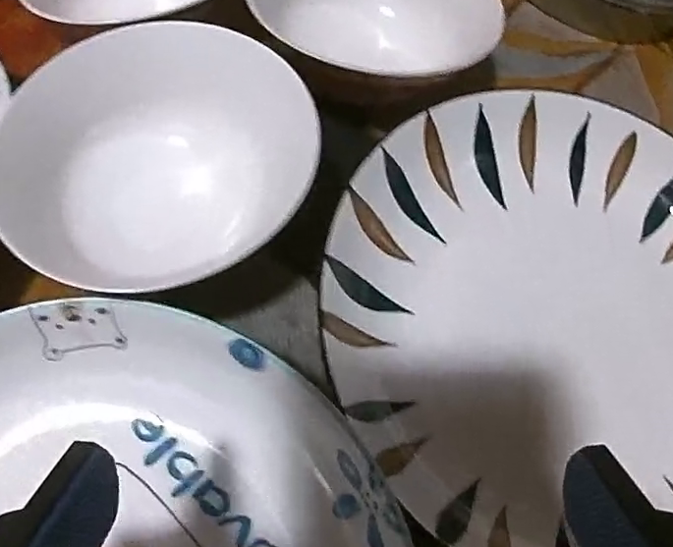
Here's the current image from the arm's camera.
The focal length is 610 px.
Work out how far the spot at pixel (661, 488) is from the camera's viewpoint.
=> 18.9 cm, roughly.
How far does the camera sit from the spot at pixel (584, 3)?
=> Around 29.4 cm.
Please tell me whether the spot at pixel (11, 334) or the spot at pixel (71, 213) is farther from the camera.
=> The farther one is the spot at pixel (71, 213).
